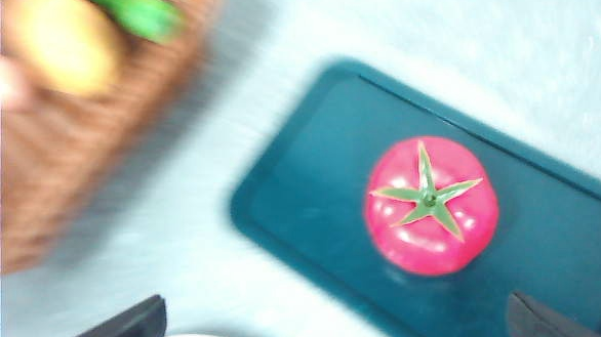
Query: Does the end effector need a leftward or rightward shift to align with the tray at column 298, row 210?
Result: left
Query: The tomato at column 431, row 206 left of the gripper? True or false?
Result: False
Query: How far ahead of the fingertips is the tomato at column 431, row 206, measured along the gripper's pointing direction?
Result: Around 12.7cm forward.
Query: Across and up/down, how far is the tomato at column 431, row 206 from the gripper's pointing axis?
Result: Shift 5.1cm right and 2.3cm down.
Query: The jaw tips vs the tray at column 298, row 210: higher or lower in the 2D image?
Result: In the 2D image, the jaw tips appear lower than the tray at column 298, row 210.
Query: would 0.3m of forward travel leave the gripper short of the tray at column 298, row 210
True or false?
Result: False
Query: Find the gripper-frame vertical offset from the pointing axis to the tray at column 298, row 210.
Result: It's 5.6cm down.
